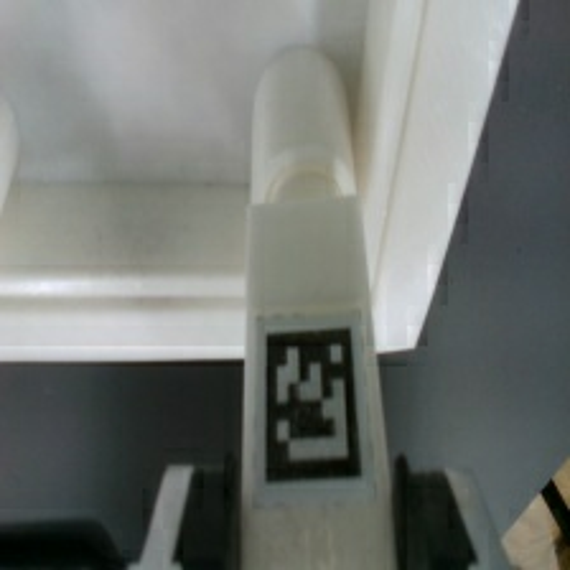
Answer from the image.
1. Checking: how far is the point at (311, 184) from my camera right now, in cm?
11.5 cm
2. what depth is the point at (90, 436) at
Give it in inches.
10.4 in
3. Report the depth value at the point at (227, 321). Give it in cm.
14.9 cm
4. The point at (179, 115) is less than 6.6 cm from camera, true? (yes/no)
No
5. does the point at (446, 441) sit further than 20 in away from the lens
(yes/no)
No
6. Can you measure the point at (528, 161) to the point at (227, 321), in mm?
119 mm
